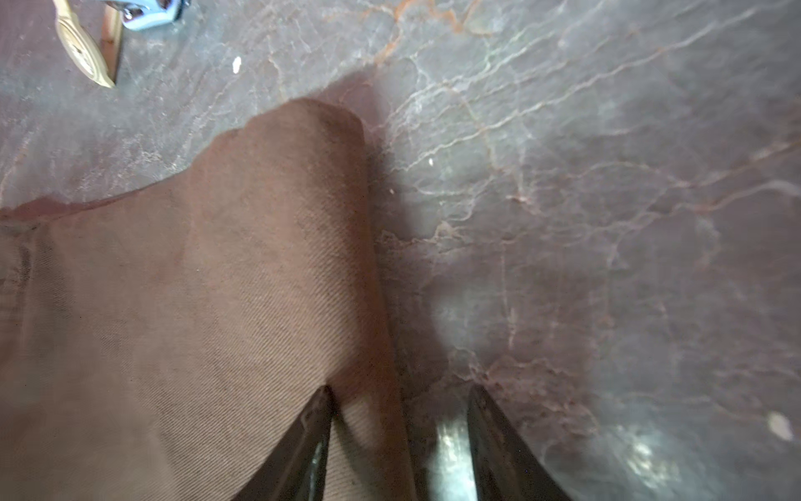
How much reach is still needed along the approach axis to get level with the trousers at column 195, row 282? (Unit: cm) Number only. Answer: 5.4
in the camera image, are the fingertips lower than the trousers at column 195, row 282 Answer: yes
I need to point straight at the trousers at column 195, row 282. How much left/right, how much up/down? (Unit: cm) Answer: 9.6 left, then 1.0 up
